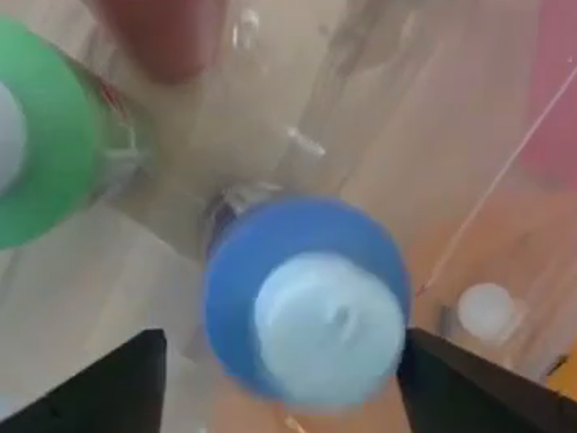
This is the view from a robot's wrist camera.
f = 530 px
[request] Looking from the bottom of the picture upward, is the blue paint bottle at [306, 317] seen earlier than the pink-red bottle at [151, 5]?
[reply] yes
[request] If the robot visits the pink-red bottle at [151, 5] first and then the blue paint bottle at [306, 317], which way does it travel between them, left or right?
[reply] right
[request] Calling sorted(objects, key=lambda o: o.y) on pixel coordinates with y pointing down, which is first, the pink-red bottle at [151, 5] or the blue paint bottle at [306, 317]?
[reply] the pink-red bottle
